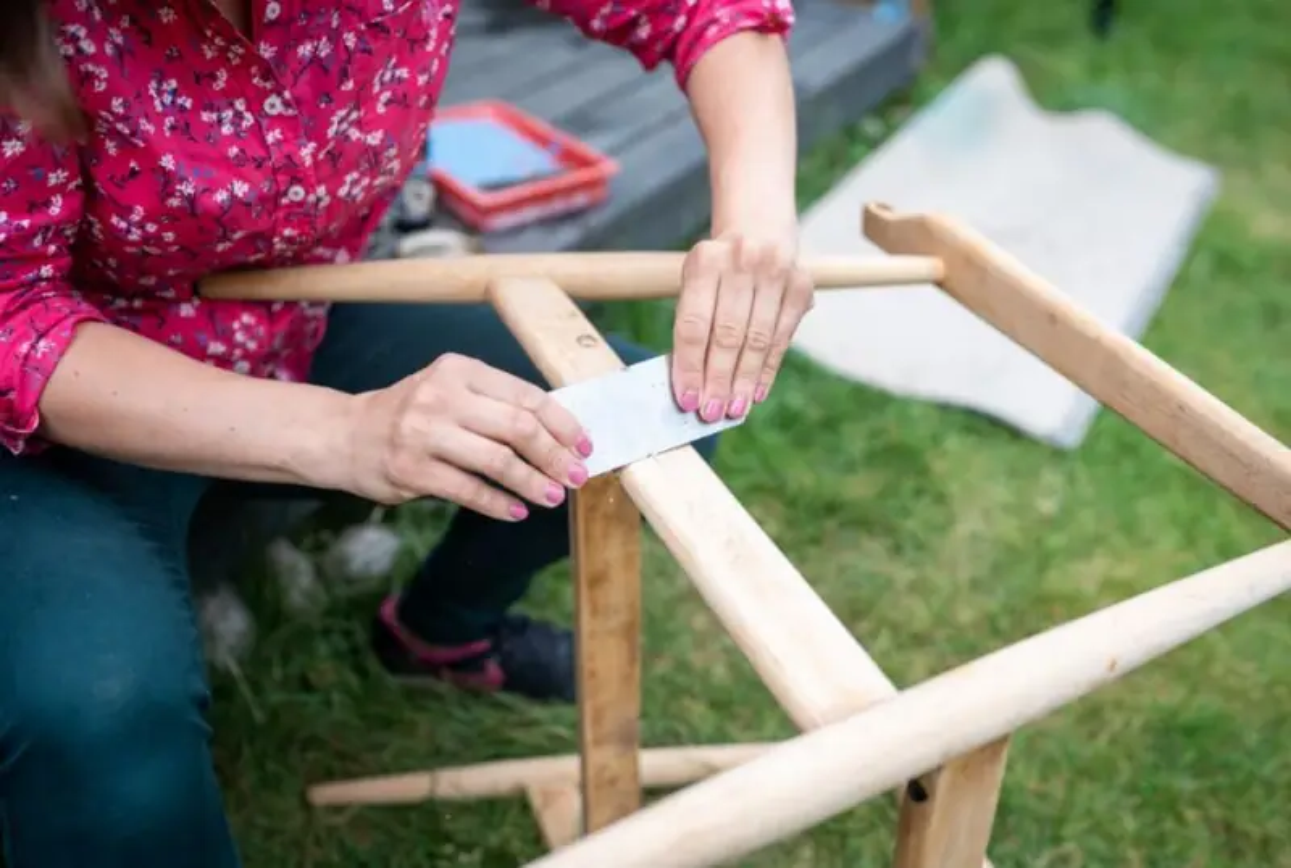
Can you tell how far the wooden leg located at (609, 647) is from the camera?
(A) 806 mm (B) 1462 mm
B
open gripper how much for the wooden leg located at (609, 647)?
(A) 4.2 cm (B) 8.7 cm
A
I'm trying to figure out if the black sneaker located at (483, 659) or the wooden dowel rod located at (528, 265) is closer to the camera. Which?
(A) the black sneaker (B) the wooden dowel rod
B
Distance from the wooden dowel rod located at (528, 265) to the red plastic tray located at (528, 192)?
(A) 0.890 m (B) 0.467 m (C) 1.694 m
A
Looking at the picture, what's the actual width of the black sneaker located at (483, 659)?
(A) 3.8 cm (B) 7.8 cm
B
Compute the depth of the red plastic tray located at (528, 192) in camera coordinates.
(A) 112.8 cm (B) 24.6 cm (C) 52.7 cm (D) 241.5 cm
D
